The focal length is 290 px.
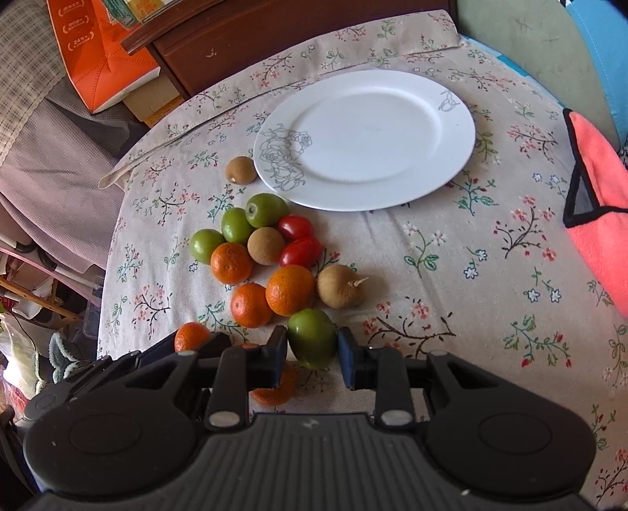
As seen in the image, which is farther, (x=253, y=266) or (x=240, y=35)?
(x=240, y=35)

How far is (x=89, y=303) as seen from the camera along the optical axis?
2.016 feet

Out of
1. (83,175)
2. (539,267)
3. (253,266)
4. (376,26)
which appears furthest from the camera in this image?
(83,175)

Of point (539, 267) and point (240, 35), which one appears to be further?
point (240, 35)

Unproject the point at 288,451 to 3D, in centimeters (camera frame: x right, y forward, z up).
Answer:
(-0.4, 4.8, -3.6)

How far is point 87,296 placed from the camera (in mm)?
665

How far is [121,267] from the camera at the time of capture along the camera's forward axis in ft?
0.940

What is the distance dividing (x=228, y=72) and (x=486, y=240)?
391 mm

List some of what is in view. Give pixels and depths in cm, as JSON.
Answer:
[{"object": "plate", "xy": [451, 157], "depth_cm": 19.8}, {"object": "orange bag", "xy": [98, 59], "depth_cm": 31.4}, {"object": "green fruit", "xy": [313, 342], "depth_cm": 13.6}]

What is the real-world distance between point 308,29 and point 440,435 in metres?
0.445

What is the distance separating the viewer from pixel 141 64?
347mm

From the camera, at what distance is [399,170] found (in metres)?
0.216

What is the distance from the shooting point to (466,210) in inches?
7.49

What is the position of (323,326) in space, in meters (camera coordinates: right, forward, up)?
(0.007, 0.138, -0.030)

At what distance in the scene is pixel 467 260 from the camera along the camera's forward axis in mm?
174

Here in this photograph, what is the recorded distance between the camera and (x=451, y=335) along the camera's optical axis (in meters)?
0.158

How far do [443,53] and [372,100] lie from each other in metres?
0.172

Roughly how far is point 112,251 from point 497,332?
400 millimetres
